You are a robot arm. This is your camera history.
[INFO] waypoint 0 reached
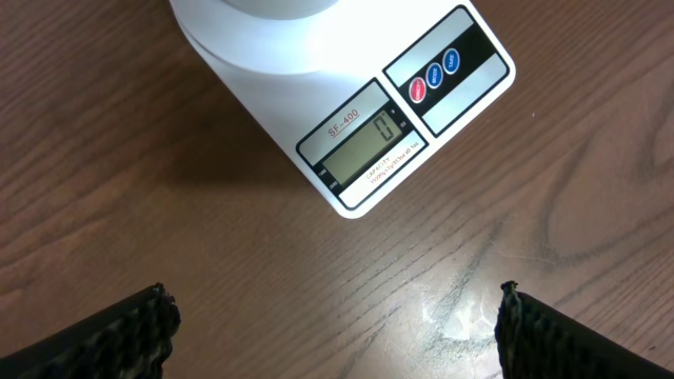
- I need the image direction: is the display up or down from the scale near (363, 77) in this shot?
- down
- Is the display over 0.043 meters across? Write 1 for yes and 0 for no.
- 0
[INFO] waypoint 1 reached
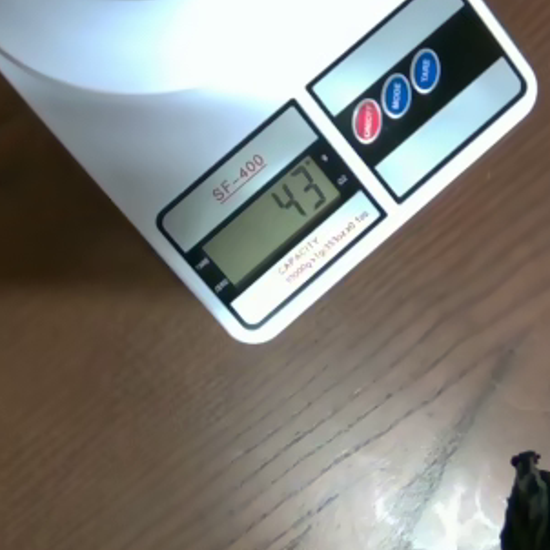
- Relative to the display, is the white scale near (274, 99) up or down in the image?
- up
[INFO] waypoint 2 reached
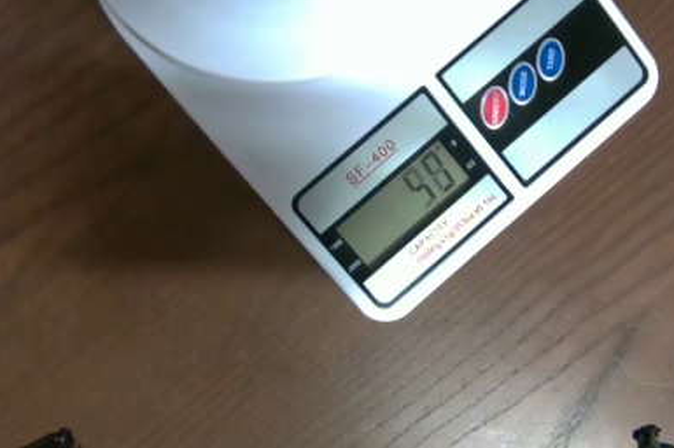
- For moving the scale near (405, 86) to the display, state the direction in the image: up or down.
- down
